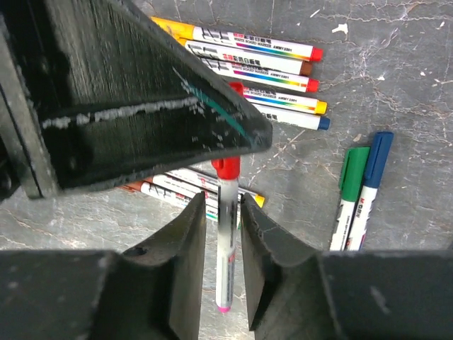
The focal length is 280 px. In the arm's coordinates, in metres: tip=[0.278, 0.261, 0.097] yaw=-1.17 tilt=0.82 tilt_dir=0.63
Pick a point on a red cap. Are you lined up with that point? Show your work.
Red cap: at (228, 168)
Where the gripper would land if lowered straight down: (223, 202)
Offset right in the image ≈ 0.008 m
Offset up in the image ≈ 0.021 m
Image right, in the arm's axes = (cos(yaw), sin(yaw)) = (cos(-1.17), sin(-1.17)) = (0.390, -0.921)
Image up, in the arm's axes = (-sin(yaw), cos(yaw)) = (0.921, 0.390)
Move = offset right × image right + offset up × image up = 0.008 × (0.390, -0.921) + 0.021 × (0.921, 0.390) = (0.022, 0.001) m
New position = tip + move = (0.278, 0.261) + (0.022, 0.001) = (0.300, 0.262) m
Distance to move = √(0.022² + 0.001²) = 0.022 m
Lined up (within 0.02 m)? 0.022 ≥ 0.02, so no
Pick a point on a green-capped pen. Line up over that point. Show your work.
Green-capped pen: at (352, 170)
Where the gripper would land if lowered straight down: (223, 202)
Offset right in the image ≈ 0.079 m
Offset up in the image ≈ 0.012 m
Image right, in the arm's axes = (cos(yaw), sin(yaw)) = (cos(-1.17), sin(-1.17)) = (0.390, -0.921)
Image up, in the arm's axes = (-sin(yaw), cos(yaw)) = (0.921, 0.390)
Move = offset right × image right + offset up × image up = 0.079 × (0.390, -0.921) + 0.012 × (0.921, 0.390) = (0.042, -0.068) m
New position = tip + move = (0.278, 0.261) + (0.042, -0.068) = (0.320, 0.193) m
Distance to move = √(0.042² + (-0.068)²) = 0.080 m
Already lined up (within 0.02 m)? 0.080 ≥ 0.02, so no
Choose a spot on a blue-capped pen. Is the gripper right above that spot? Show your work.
Blue-capped pen: at (377, 159)
Where the gripper would land if lowered straight down: (223, 202)
Offset right in the image ≈ 0.096 m
Offset up in the image ≈ 0.020 m
Image right, in the arm's axes = (cos(yaw), sin(yaw)) = (cos(-1.17), sin(-1.17)) = (0.390, -0.921)
Image up, in the arm's axes = (-sin(yaw), cos(yaw)) = (0.921, 0.390)
Move = offset right × image right + offset up × image up = 0.096 × (0.390, -0.921) + 0.020 × (0.921, 0.390) = (0.056, -0.081) m
New position = tip + move = (0.278, 0.261) + (0.056, -0.081) = (0.334, 0.180) m
Distance to move = √(0.056² + (-0.081)²) = 0.098 m
Lined up (within 0.02 m)? 0.098 ≥ 0.02, so no
